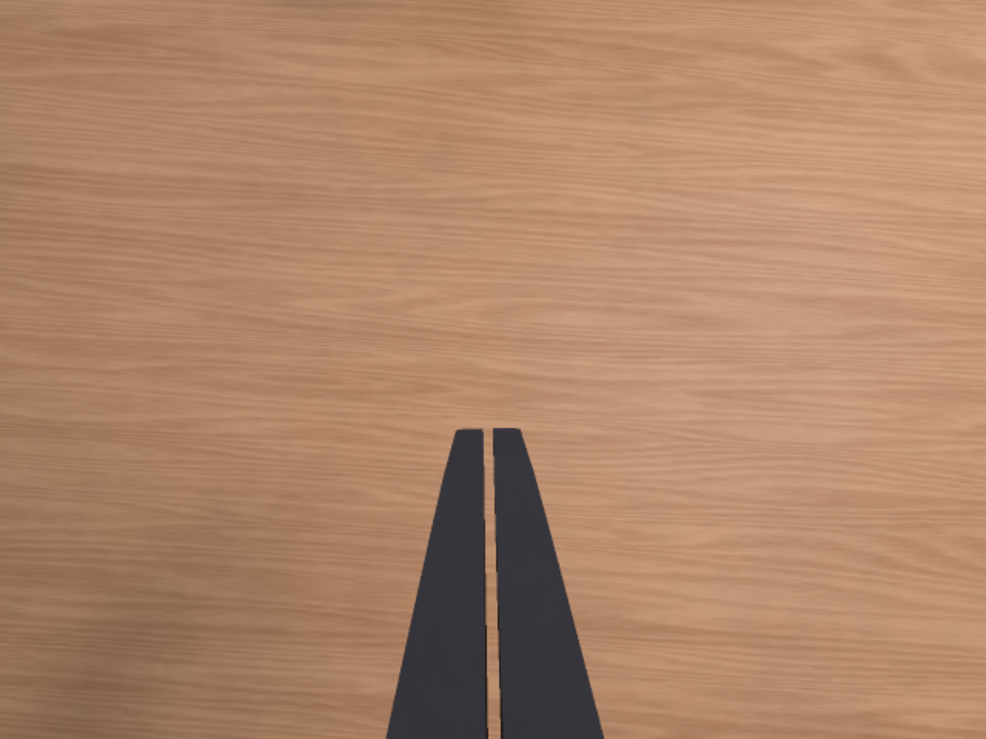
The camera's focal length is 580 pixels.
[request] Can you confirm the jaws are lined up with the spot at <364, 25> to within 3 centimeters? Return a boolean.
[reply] False
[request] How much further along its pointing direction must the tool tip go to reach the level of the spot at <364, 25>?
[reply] 22.8 centimeters along the approach axis.
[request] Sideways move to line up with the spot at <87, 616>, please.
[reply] Maybe 15.8 centimeters left.
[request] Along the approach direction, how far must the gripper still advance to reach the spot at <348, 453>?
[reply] 9.1 centimeters.
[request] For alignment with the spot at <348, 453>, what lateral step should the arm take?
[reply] 5.6 centimeters left.
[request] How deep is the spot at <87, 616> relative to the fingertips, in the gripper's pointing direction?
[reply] 4.6 centimeters forward.
